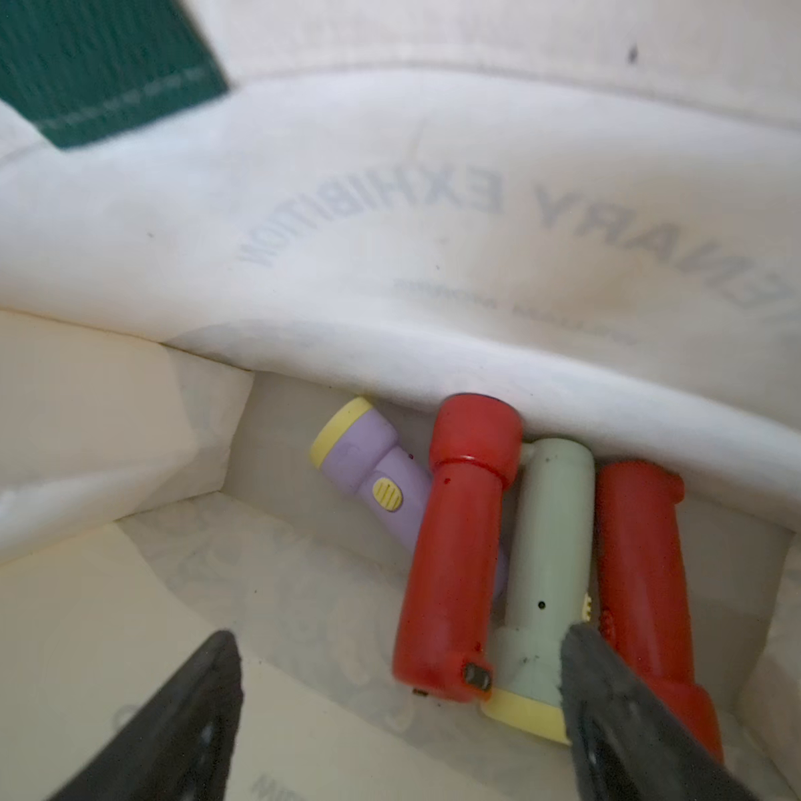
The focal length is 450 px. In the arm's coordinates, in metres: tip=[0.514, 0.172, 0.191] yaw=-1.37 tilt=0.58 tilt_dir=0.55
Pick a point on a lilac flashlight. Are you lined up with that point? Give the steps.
Lilac flashlight: at (371, 472)
Going straight down, the gripper lands at: (454, 539)
Gap right in the image ≈ -0.046 m
Gap up in the image ≈ 0.025 m
Image right, in the arm's axes = (cos(yaw), sin(yaw)) = (cos(-1.37), sin(-1.37)) = (0.199, -0.980)
Image up, in the arm's axes = (-sin(yaw), cos(yaw)) = (0.980, 0.199)
Move = gap right × image right + gap up × image up = -0.046 × (0.199, -0.980) + 0.025 × (0.980, 0.199) = (0.015, 0.050) m
New position = tip + move = (0.514, 0.172) + (0.015, 0.050) = (0.529, 0.222) m
Distance to move = √(0.015² + 0.050²) = 0.052 m
Lined up (within 0.02 m)? 0.052 ≥ 0.02, so no
